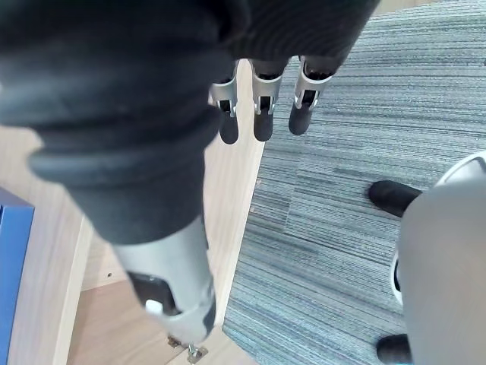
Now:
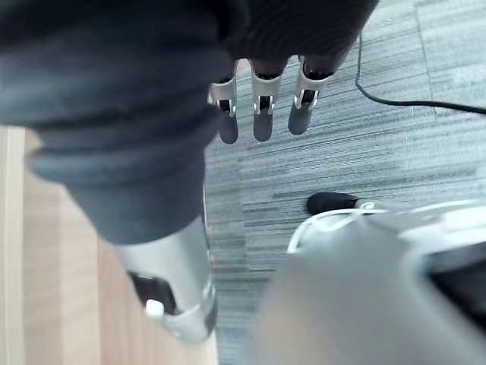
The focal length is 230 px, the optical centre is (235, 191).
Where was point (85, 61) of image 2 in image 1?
on the gripper
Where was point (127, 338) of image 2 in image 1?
hidden
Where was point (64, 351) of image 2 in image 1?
hidden
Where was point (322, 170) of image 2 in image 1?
[401, 158]
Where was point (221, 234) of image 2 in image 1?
[267, 191]
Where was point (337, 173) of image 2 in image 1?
[417, 166]
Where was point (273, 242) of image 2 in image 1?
[317, 215]
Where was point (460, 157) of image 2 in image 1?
out of view
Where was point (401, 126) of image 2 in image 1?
out of view
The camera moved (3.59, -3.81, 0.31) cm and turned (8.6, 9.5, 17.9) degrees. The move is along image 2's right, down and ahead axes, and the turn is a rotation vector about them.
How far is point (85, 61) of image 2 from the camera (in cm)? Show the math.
In image 1: it moves with the camera, so can't triangulate
Estimated depth ~ 3.8 cm
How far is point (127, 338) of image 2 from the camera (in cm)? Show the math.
In image 1: hidden, so can't triangulate
Estimated depth ~ 64.8 cm
